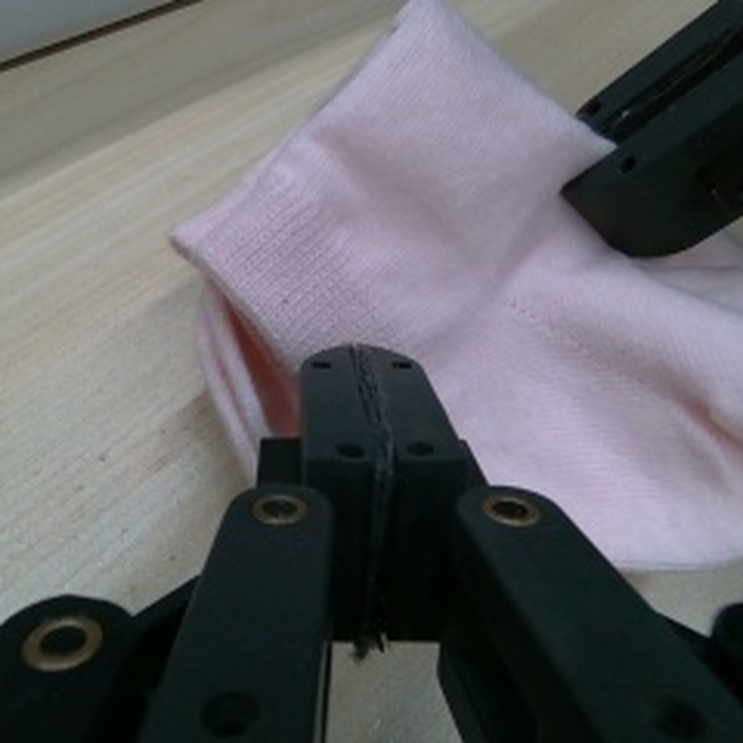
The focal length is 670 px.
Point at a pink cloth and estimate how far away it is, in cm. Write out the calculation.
Location: (636, 388)
Endpoints: (262, 165), (739, 556)
Span in the image = sqrt((739 - 262)**2 + (556 - 165)**2) = 617 px
Real span ~ 8.9 cm
Depth = focal length * real span / span in the image = 670 * 8.9 / 617 = 9.7 cm
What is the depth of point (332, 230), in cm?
10.0
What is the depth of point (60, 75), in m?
0.183
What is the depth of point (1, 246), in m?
0.145
